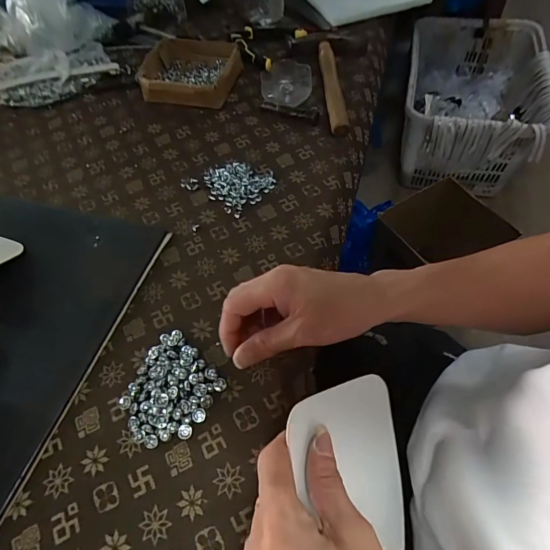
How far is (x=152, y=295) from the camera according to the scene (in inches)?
16.08

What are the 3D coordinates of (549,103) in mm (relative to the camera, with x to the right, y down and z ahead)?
(833, -520, 1139)

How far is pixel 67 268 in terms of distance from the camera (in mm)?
419

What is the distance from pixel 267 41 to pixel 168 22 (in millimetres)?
206

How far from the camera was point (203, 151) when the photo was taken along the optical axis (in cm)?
52.3

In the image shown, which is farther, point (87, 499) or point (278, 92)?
point (278, 92)

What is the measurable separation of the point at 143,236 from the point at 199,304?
0.12 metres

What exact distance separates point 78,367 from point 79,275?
0.348ft

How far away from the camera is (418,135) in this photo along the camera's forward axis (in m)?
1.23

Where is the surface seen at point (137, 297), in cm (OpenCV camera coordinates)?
(-14.9, 2.4, 40.6)

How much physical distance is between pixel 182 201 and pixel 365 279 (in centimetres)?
27.1

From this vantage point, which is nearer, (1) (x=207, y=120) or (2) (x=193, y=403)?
(2) (x=193, y=403)

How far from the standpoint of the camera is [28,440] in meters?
0.33

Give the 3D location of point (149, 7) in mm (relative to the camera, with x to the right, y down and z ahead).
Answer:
(-230, -491, 687)

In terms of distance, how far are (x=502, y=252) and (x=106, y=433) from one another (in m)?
0.39

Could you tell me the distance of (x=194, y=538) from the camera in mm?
289

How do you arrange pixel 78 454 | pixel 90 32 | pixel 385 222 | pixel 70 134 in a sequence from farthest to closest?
1. pixel 385 222
2. pixel 90 32
3. pixel 70 134
4. pixel 78 454

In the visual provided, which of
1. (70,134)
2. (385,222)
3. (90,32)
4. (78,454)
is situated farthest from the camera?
(385,222)

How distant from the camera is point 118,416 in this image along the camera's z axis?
0.34m

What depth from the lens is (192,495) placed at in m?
0.30

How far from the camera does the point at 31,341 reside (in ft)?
1.23

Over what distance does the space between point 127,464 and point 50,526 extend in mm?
68
